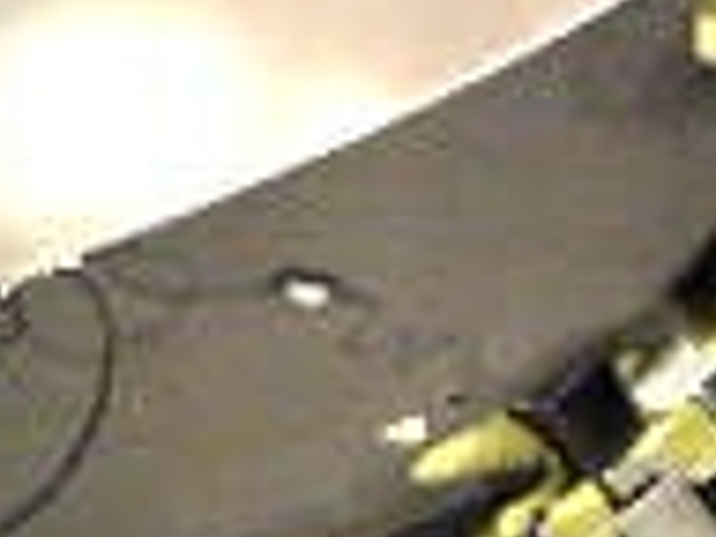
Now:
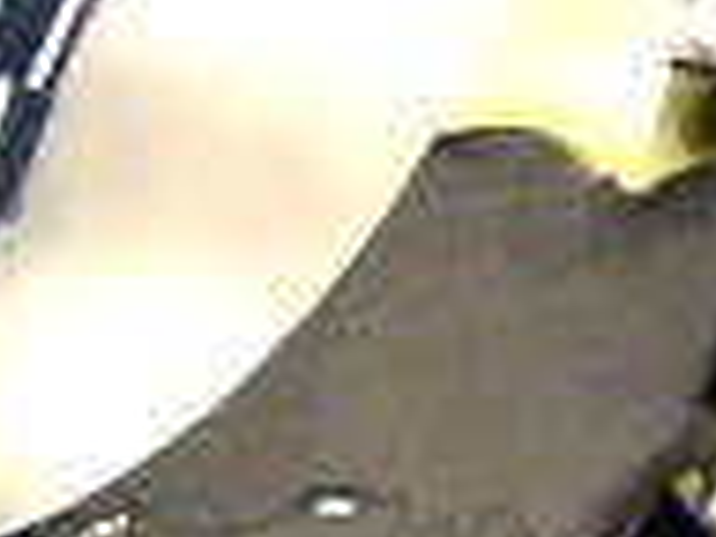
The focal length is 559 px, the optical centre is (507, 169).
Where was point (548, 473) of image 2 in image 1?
[516, 313]
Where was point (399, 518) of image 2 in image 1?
[362, 319]
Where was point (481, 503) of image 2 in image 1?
[442, 324]
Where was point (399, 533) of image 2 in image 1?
[357, 333]
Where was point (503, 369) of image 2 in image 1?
[517, 196]
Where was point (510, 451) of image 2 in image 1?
[492, 281]
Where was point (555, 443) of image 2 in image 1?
[534, 286]
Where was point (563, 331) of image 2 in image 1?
[585, 177]
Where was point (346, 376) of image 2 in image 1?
[363, 156]
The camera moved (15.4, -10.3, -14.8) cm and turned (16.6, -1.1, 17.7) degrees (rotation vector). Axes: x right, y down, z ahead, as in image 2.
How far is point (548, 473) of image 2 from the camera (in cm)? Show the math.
In image 1: (516, 313)
Lens distortion: too large to triangulate
Depth by eye: about 184.1 cm
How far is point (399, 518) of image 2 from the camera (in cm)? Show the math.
In image 1: (362, 319)
Lens distortion: too large to triangulate
Depth by eye: about 142.2 cm
